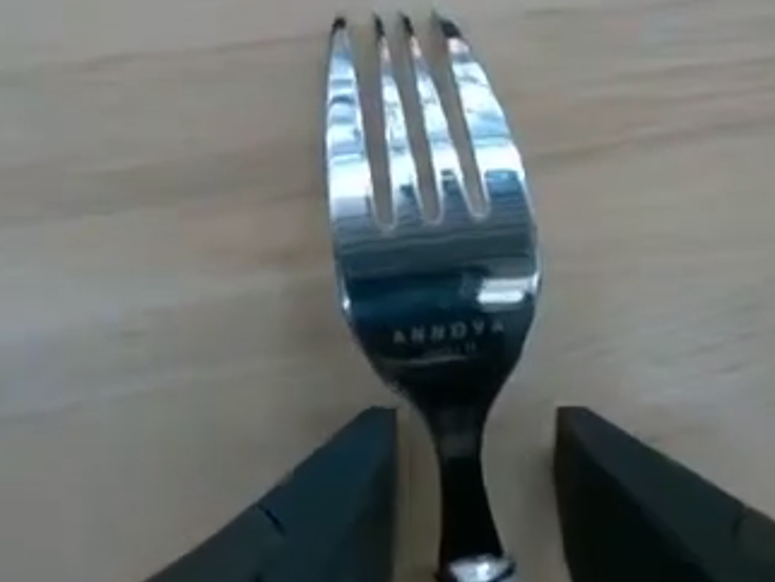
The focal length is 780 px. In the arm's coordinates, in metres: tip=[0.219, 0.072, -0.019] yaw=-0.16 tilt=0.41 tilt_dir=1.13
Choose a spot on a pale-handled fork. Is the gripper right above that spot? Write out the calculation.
Pale-handled fork: at (434, 258)
Spot straight below the gripper: (486, 445)
Gap right in the picture ≈ -0.011 m
Gap up in the picture ≈ 0.023 m
Picture right, in the arm's axes = (cos(yaw), sin(yaw)) = (cos(-0.16), sin(-0.16)) = (0.987, -0.159)
Picture up, in the arm's axes = (-sin(yaw), cos(yaw)) = (0.159, 0.987)
Move = gap right · picture right + gap up · picture up = -0.011 · (0.987, -0.159) + 0.023 · (0.159, 0.987) = (-0.007, 0.024) m
Goal = tip + move = (0.219, 0.072) + (-0.007, 0.024) = (0.212, 0.096) m
Length of the move = √((-0.007)² + 0.024²) = 0.025 m
Lined up (within 0.02 m)? 0.025 ≥ 0.02, so no
